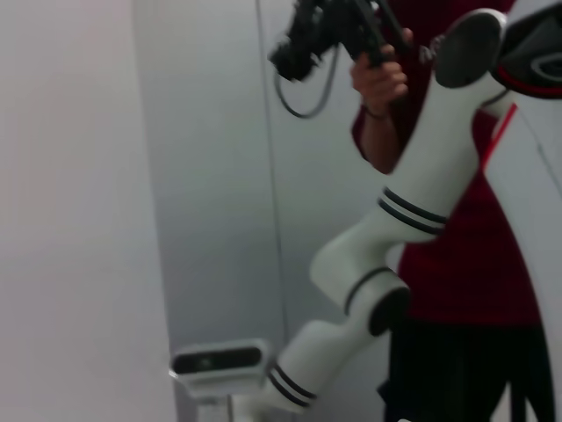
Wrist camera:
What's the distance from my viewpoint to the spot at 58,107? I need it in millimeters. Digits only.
833
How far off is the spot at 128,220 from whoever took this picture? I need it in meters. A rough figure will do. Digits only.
0.89
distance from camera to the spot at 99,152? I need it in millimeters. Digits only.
865
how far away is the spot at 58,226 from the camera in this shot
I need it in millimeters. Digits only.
844
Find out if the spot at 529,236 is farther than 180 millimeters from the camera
Yes
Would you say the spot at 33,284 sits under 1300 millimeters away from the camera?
Yes
